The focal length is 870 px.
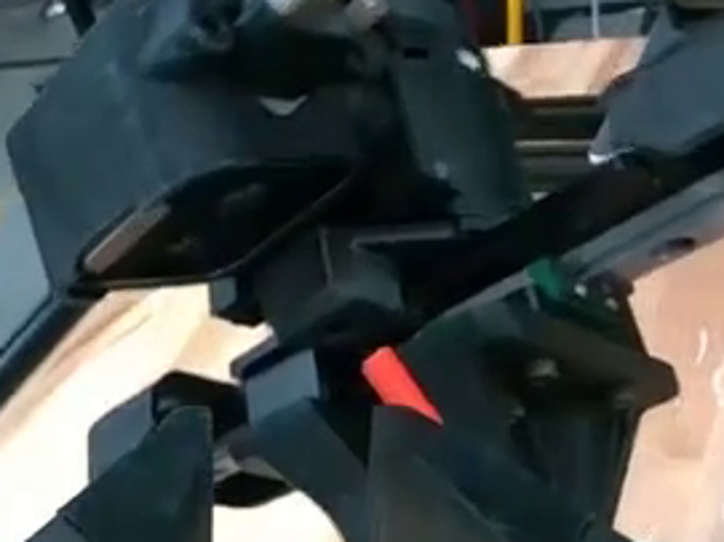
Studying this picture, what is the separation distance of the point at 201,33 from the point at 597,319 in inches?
3.17

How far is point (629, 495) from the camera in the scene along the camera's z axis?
1.135 feet

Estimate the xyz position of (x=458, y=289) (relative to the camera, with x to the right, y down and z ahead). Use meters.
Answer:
(0.017, 0.003, 0.164)

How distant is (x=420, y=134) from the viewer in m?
0.159

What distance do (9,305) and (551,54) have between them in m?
1.884

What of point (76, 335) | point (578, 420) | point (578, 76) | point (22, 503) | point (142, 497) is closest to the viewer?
point (142, 497)

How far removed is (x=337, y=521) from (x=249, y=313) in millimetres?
44

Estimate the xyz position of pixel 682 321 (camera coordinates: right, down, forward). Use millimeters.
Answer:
(136, 23, 410)

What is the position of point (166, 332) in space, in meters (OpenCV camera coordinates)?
(-0.114, 0.036, 0.495)

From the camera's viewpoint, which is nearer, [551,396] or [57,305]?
[551,396]

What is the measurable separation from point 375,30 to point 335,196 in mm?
30

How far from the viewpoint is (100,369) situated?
1.582 feet

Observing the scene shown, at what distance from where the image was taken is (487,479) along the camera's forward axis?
8.4 cm

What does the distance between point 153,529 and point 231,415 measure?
13.7cm

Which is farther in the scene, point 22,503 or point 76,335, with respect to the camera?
point 76,335

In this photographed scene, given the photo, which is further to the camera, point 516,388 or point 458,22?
point 458,22

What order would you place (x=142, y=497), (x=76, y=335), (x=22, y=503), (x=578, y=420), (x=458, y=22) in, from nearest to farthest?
(x=142, y=497) < (x=578, y=420) < (x=458, y=22) < (x=22, y=503) < (x=76, y=335)

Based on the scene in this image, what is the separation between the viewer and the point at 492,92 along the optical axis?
7.22 inches

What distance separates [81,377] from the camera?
482mm

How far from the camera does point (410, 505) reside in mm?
88

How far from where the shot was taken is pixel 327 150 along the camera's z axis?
0.147 m

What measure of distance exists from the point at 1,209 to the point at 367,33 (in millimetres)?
2726

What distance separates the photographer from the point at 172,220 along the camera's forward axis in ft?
0.450
